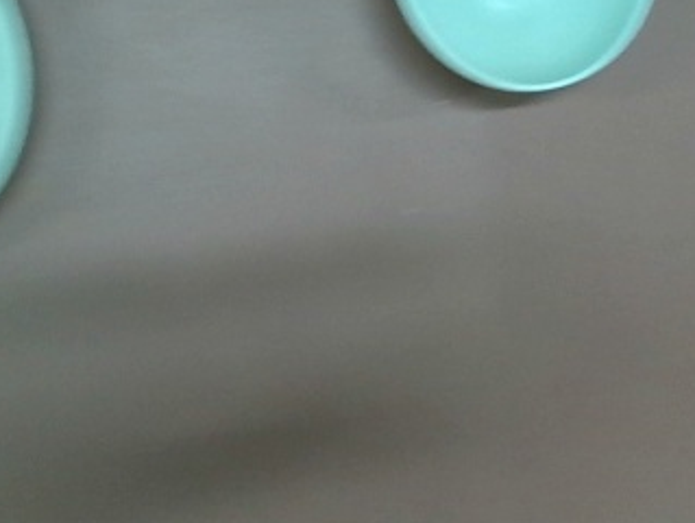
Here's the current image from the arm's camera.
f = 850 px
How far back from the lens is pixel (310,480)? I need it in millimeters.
480 millimeters
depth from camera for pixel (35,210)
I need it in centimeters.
44.4 centimeters
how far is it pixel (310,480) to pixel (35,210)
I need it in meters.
0.205 meters
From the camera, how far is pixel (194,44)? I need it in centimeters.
44.3 centimeters
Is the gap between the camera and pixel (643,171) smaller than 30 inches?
Yes
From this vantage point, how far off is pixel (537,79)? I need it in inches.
16.9 inches
